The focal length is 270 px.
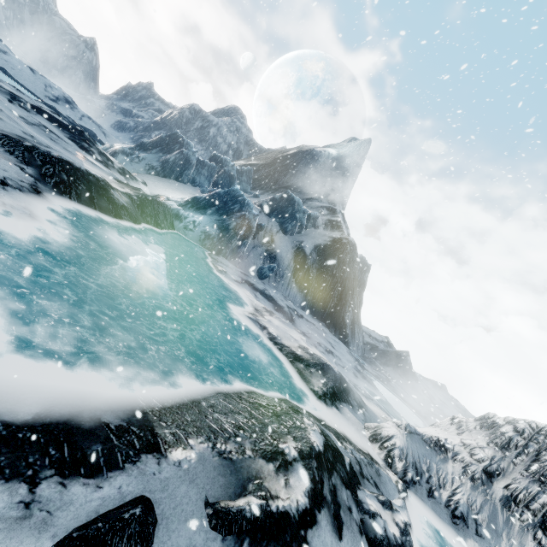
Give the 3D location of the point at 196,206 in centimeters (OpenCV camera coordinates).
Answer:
(-679, -589, 2400)

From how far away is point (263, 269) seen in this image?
85.2ft

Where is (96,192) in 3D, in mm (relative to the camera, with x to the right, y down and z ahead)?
(-7503, -3417, 11570)

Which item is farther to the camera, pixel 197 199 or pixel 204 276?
pixel 197 199

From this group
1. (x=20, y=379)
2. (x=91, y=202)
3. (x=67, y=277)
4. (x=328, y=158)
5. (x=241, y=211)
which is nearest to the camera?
(x=20, y=379)

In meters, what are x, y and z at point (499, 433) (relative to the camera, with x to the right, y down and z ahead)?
(8.69, 6.16, 10.52)

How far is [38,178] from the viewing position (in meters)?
9.08

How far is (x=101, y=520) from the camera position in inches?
93.7

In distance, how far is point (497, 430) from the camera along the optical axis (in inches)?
422

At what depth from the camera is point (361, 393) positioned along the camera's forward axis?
1433cm

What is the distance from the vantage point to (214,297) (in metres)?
12.5

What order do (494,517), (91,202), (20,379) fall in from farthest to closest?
(91,202) > (494,517) > (20,379)

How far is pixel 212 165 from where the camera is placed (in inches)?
1492

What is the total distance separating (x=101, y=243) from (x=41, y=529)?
335 inches

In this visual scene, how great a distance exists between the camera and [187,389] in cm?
532

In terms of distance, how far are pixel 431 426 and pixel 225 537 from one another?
12.9 m

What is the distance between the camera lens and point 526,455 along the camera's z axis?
32.3ft

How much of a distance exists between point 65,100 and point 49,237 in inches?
2039

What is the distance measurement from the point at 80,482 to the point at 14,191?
26.5 ft

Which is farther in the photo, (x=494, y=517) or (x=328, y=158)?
(x=328, y=158)

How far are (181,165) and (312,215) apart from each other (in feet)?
56.8

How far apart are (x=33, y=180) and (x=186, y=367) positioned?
26.3 feet
